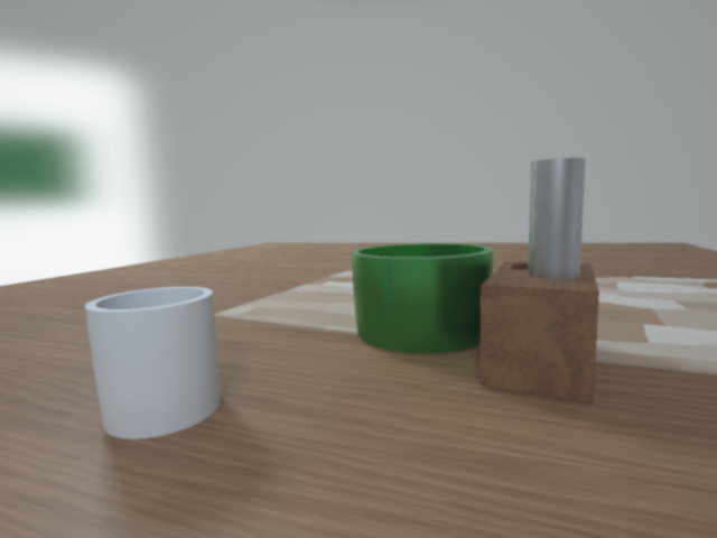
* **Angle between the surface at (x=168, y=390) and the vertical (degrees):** 1°
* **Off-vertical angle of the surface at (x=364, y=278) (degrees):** 1°
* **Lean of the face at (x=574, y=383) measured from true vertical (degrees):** 0°
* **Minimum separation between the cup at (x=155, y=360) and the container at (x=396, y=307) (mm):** 91 millimetres
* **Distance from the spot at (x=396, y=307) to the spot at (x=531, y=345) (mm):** 77 millimetres
